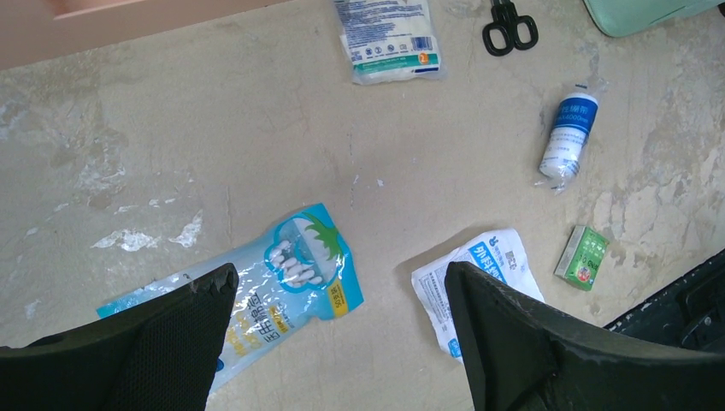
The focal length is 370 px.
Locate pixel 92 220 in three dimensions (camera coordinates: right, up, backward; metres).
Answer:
(-0.193, -0.008, -0.254)

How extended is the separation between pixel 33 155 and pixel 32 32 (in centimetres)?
7.8

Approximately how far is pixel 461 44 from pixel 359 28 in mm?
104

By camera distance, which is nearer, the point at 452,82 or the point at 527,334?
the point at 527,334

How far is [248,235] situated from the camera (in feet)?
0.934

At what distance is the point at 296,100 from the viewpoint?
29.7 cm

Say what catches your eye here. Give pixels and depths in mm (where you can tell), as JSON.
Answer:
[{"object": "white packet", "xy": [491, 266]}, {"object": "blue cotton-swab packet", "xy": [291, 270], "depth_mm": 276}]

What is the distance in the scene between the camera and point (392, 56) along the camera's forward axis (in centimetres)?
30.7

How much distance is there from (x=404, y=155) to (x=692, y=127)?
0.377 m

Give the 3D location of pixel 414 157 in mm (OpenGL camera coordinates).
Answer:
(41, 46, -327)

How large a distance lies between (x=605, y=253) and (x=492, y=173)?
0.163 metres

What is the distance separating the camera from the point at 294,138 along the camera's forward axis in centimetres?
29.7

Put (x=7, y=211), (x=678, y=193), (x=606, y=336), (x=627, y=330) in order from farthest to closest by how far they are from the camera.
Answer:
(x=678, y=193), (x=627, y=330), (x=7, y=211), (x=606, y=336)

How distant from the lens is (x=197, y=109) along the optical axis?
27.6 cm

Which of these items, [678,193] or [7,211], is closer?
[7,211]

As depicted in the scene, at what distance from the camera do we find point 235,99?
0.931 ft

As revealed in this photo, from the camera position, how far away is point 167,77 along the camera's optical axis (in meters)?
0.270

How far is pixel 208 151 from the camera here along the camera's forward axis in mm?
277
